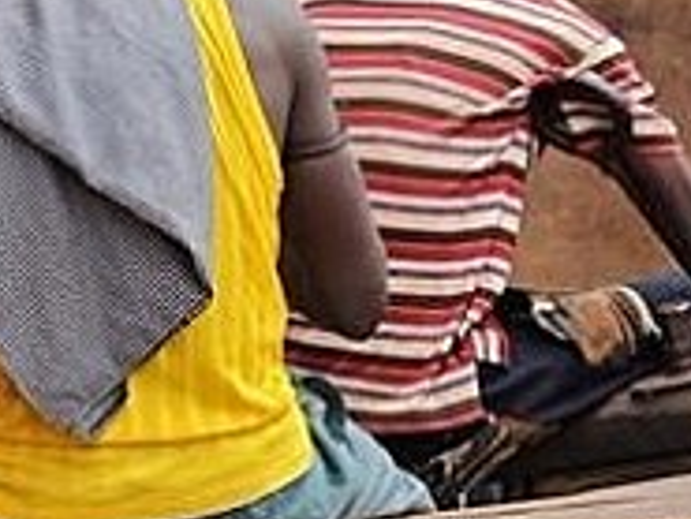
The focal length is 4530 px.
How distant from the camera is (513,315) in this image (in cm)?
633

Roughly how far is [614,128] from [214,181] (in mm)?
1041

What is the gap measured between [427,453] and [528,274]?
8.03 ft

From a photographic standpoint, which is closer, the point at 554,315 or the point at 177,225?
the point at 177,225

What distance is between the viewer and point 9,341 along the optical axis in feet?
16.4

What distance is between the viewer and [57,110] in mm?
4980

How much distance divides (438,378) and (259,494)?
89cm

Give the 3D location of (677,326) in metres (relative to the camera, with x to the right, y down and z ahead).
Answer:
(0.47, 0.10, 6.38)

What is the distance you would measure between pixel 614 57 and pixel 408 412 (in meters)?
0.54

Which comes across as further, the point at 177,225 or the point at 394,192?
the point at 394,192

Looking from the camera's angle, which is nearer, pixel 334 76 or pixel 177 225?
pixel 177 225

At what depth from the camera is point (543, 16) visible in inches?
235

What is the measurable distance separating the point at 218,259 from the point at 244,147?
0.13 meters

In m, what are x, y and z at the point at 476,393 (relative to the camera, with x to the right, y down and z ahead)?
(0.17, 0.18, 6.08)

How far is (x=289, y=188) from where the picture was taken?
520 cm

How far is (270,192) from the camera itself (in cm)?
513

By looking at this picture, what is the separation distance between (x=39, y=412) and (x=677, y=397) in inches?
59.4

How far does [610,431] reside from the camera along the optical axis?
6.33 meters

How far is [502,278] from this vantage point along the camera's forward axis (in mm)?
6101

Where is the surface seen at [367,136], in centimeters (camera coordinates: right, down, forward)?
(3, -16, 591)

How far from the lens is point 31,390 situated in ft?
16.3
